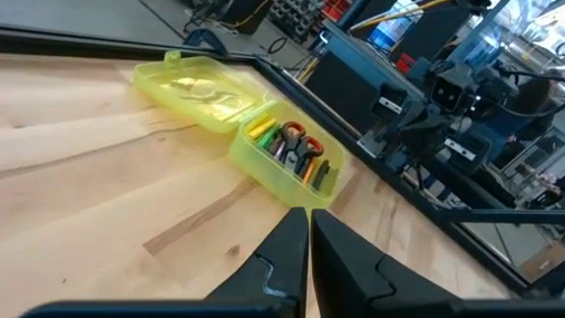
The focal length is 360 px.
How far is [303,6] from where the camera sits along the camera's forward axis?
3.799 m

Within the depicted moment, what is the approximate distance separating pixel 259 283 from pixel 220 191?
13.54 inches

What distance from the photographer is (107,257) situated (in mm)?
270

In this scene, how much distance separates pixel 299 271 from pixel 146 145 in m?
0.353

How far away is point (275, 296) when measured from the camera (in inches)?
2.29

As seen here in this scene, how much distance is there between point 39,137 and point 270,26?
3.862 metres

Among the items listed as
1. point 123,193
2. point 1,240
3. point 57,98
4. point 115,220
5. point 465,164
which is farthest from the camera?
point 465,164

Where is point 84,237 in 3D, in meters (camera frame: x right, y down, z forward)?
(-0.151, 0.059, 0.270)

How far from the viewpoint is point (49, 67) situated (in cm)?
38.5

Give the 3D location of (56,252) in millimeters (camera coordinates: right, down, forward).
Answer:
(-160, 66, 250)

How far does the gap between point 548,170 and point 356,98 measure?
9.944ft

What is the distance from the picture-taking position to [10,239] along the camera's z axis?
23.8 cm

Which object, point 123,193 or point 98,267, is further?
point 123,193

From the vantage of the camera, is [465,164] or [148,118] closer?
[148,118]

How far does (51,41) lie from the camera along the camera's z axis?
0.397m

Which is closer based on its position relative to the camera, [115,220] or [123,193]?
[115,220]

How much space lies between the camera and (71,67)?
0.408 meters

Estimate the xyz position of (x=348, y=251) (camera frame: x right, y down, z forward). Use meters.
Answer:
(0.014, 0.019, 0.076)

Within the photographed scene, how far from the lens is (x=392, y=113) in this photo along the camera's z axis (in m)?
0.747

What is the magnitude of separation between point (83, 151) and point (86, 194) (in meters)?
0.055

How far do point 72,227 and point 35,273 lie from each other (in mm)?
45

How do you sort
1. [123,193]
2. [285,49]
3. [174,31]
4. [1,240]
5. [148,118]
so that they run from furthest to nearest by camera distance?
[285,49]
[174,31]
[148,118]
[123,193]
[1,240]

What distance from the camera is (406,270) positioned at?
68mm
